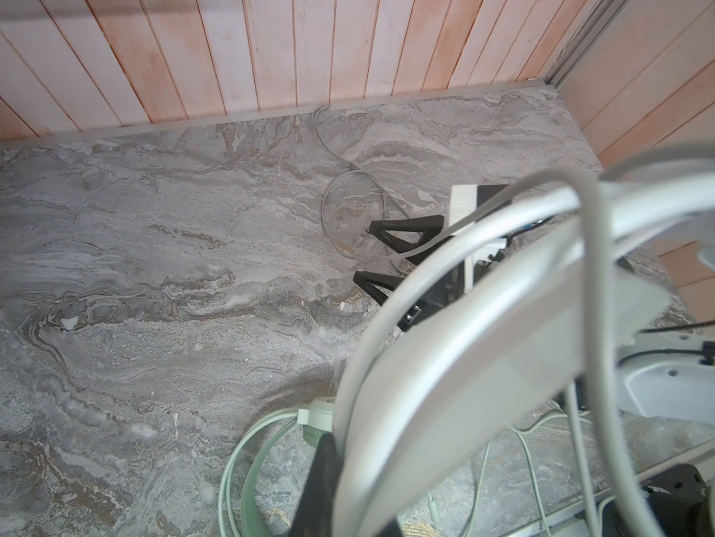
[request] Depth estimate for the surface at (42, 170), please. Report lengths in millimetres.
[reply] 470 mm
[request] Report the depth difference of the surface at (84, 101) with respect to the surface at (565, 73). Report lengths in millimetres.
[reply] -253 mm
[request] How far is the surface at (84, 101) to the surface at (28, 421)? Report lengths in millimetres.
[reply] 464 mm
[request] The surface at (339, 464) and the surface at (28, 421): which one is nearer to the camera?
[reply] the surface at (339, 464)
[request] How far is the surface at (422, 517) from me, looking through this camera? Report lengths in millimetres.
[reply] 388 mm
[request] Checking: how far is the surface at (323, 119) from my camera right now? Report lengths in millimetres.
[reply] 597 mm
